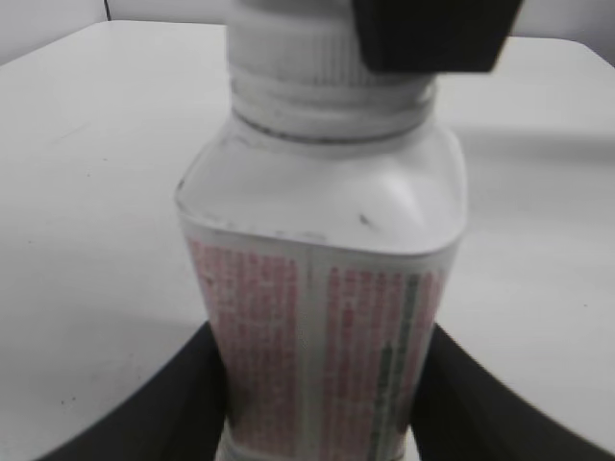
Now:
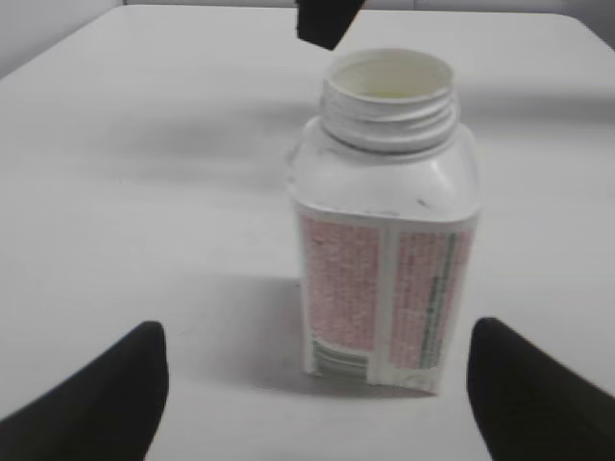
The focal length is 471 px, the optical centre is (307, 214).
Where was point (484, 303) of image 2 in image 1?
hidden
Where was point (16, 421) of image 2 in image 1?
on the gripper
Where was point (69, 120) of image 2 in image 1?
[13, 131]
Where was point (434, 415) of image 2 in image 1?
out of view
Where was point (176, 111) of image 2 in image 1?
[133, 125]
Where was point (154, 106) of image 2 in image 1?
[111, 118]
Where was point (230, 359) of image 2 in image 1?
hidden
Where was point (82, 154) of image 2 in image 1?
[14, 167]
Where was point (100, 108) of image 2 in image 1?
[51, 118]
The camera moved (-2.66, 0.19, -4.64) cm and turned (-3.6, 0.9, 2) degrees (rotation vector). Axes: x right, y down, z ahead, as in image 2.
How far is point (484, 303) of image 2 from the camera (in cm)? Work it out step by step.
Same point in image 1: hidden, so can't triangulate
Depth ≈ 21.9 cm
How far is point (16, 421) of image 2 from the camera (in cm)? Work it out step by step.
Same point in image 1: it moves with the camera, so can't triangulate
Depth ≈ 7.7 cm
